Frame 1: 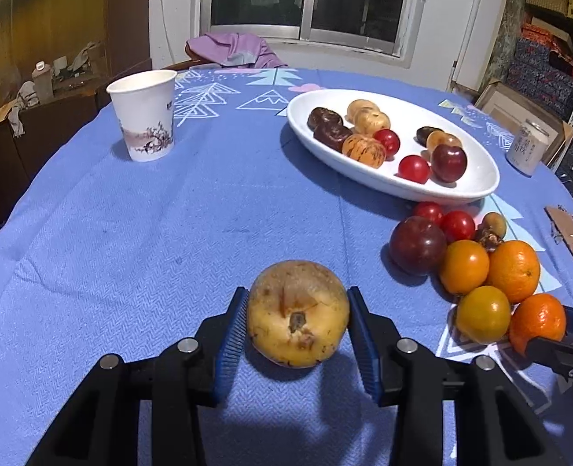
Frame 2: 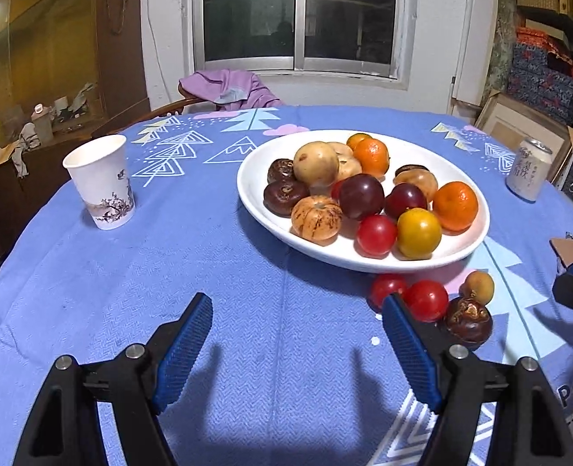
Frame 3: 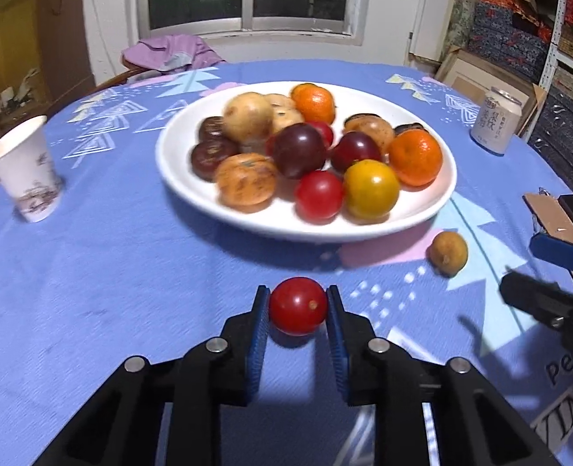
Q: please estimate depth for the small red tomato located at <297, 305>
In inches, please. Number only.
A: 4.3
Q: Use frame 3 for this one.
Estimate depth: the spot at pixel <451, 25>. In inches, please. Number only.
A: 38.7
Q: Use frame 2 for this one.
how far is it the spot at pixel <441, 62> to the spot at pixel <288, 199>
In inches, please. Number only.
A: 58.7
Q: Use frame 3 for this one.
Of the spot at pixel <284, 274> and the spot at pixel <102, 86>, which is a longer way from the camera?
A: spot at pixel <102, 86>
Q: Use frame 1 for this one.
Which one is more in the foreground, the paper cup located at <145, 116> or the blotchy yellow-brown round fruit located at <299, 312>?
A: blotchy yellow-brown round fruit
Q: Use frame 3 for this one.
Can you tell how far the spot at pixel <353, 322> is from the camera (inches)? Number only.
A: 3.6
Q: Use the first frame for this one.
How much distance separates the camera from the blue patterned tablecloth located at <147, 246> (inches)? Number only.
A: 6.7
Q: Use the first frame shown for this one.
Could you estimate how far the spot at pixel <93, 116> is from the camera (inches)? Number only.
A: 28.9
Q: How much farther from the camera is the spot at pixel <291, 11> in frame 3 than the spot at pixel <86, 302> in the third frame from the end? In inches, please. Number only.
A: 35.9
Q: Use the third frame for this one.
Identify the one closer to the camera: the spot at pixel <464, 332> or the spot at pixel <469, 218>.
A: spot at pixel <464, 332>
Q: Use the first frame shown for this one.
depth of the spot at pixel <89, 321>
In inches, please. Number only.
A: 4.9
